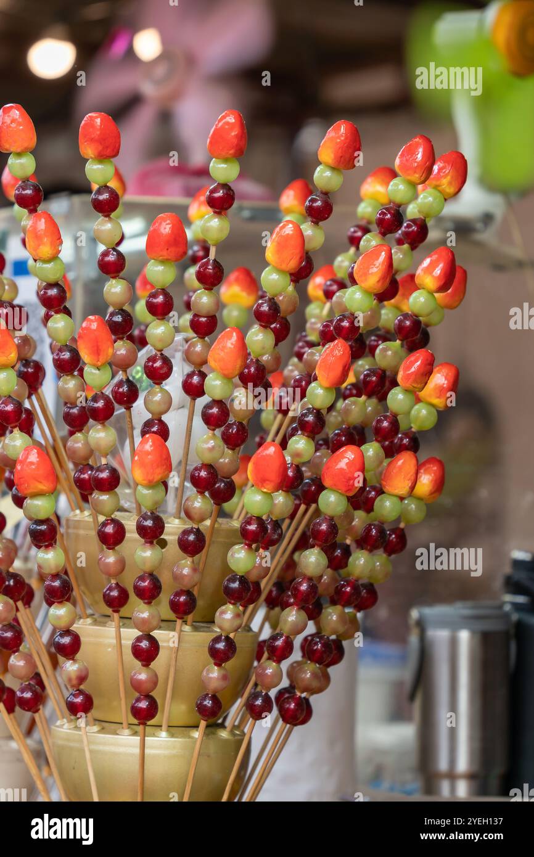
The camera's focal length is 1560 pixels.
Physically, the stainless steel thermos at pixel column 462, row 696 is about 0.22m in length.
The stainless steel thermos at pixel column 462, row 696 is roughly 0.11m across.
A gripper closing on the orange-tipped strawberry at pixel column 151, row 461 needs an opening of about 0.03m.
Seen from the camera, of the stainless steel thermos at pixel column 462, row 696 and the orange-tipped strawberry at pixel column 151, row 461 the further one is the stainless steel thermos.
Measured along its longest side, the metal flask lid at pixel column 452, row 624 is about 0.12m.
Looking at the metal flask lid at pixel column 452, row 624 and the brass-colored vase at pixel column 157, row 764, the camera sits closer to the brass-colored vase.
